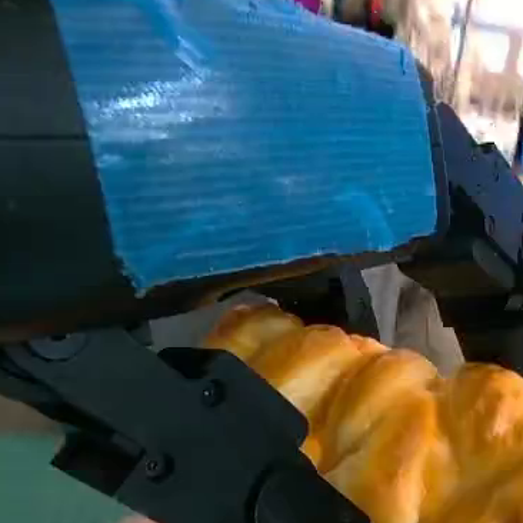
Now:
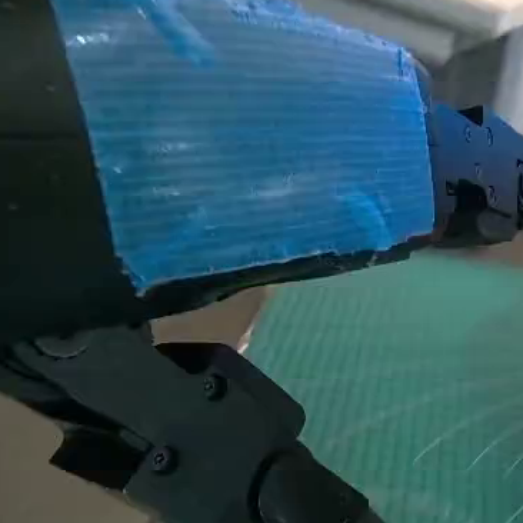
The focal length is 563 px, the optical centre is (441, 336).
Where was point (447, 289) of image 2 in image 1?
[18, 503]
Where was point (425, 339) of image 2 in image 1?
out of view
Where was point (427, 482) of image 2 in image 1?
out of view
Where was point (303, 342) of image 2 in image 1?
out of view
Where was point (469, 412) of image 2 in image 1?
out of view
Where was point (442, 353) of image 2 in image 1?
out of view
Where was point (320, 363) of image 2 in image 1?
out of view
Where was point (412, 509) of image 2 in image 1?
out of view
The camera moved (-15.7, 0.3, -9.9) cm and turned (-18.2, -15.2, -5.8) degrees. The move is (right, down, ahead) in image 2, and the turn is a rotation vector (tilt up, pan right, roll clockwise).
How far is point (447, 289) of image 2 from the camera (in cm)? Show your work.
Match in image 1: (18, 503)
Lens distortion: too large to triangulate
Estimated depth ≈ 48.0 cm
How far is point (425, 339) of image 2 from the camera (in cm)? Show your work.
Match in image 1: out of view, so can't triangulate
Estimated depth ≈ 43.1 cm
